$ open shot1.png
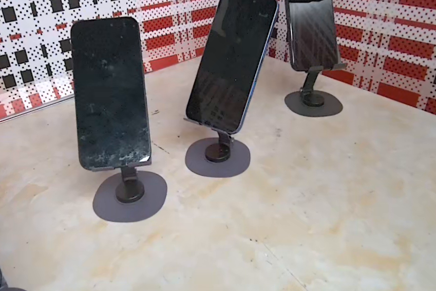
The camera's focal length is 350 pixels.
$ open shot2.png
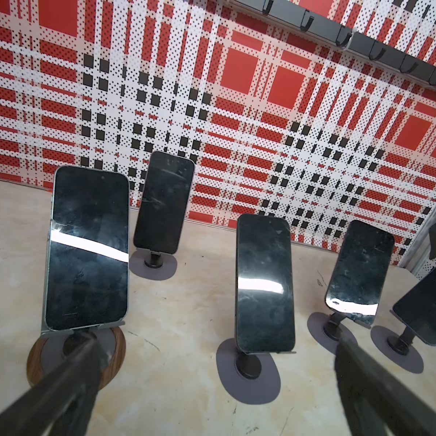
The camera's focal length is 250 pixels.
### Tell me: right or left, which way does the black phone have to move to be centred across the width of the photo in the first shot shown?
right

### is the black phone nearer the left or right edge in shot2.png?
right

